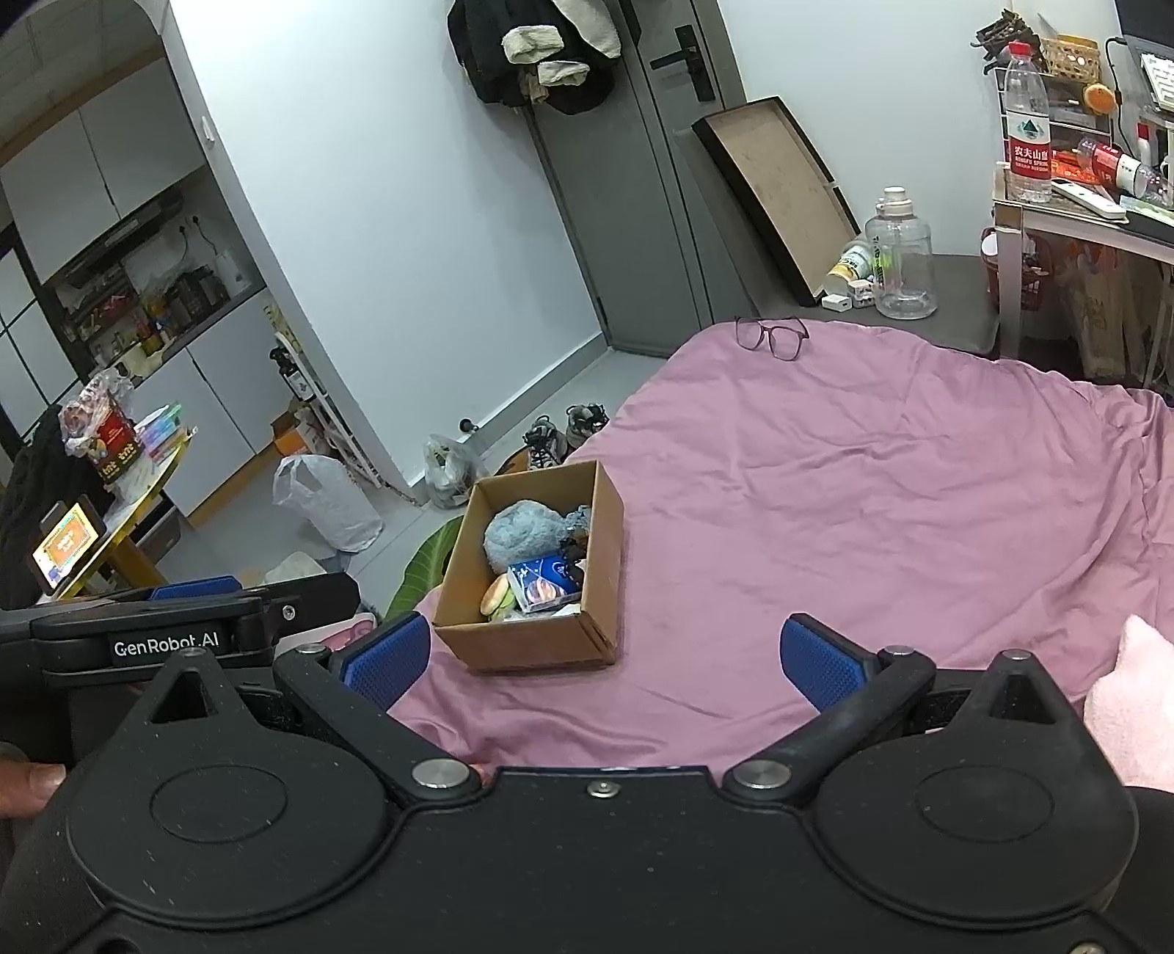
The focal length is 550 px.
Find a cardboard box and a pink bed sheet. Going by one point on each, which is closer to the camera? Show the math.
Cardboard box: pixel (585, 637), depth ≈ 46.3 cm
Pink bed sheet: pixel (894, 488), depth ≈ 53.0 cm
Compare the depths: 46.3 < 53.0
Closer: cardboard box
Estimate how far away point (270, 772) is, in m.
0.05
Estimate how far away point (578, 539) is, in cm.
58.7
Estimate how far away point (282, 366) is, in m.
1.52
